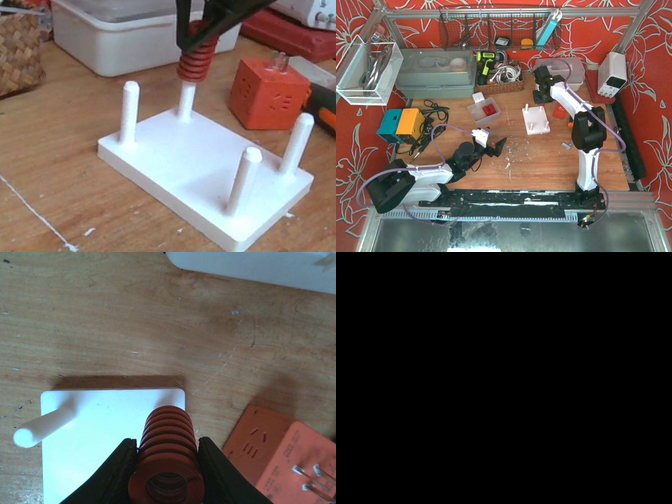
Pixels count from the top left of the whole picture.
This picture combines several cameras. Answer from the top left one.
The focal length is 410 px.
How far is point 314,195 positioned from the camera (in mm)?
368

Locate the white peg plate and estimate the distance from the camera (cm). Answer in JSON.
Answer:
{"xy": [204, 173], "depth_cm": 35.0}

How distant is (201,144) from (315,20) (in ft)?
1.22

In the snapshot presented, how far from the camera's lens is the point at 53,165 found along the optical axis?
355 mm

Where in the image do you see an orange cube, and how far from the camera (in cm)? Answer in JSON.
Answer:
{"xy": [269, 91], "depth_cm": 42.5}

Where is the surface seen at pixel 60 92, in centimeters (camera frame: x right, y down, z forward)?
(-12.4, -3.8, 46.8)

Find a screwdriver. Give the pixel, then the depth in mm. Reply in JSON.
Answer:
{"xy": [330, 110], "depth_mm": 454}

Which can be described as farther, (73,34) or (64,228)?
(73,34)

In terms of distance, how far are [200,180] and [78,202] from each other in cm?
10.1

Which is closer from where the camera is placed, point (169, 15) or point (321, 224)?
point (321, 224)

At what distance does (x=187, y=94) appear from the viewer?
15.83 inches

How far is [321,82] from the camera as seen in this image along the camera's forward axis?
0.54 m

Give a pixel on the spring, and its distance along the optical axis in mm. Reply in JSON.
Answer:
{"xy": [197, 58], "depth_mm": 369}

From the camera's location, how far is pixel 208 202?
1.045ft

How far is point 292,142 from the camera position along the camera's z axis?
1.107ft

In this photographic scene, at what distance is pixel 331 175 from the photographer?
40.0 cm

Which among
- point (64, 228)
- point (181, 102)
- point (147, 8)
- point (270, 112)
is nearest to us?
point (64, 228)

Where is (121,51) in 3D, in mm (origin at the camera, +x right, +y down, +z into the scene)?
(-57, -89, 497)

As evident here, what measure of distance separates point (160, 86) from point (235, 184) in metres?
0.25

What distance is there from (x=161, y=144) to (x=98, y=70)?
178 millimetres

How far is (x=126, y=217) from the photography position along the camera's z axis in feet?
1.03

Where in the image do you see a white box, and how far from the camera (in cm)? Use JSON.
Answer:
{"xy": [125, 0], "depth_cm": 47.3}
